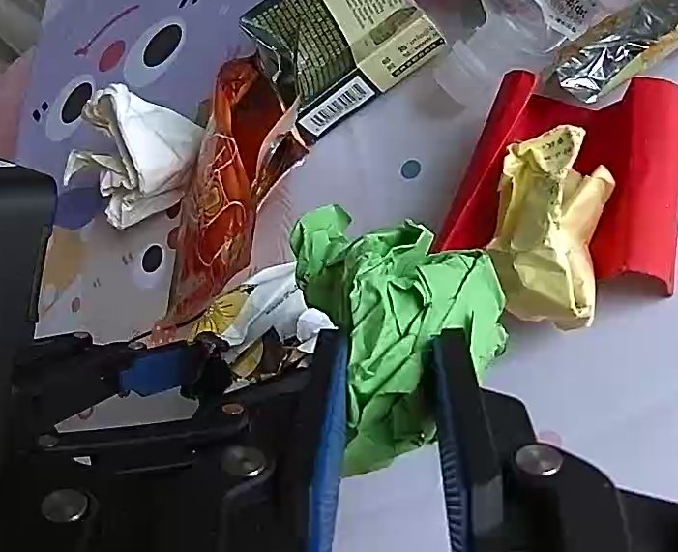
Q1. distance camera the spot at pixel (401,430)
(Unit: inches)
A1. About 4.8 in

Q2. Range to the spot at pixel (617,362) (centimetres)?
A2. About 22.8 cm

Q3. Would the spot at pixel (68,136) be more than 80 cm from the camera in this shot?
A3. No

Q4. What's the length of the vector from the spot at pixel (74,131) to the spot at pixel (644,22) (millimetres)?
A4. About 439 mm

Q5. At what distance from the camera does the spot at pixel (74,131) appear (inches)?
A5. About 18.3 in

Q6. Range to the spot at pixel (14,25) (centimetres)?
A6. About 135.2 cm

